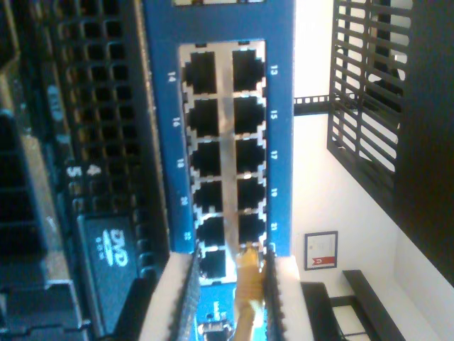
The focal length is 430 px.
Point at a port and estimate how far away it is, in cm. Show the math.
Position in the image: (250, 153)
Opposite edges: (250, 139), (250, 172)
Span in pixels = 172 − 139 = 33 px
Actual span ≈ 1.2 cm
Depth = focal length × actual span / span in pixels = 430 × 1.2 / 33 = 15.6 cm
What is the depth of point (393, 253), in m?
3.31
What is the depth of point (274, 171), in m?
0.15
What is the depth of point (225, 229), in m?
0.15
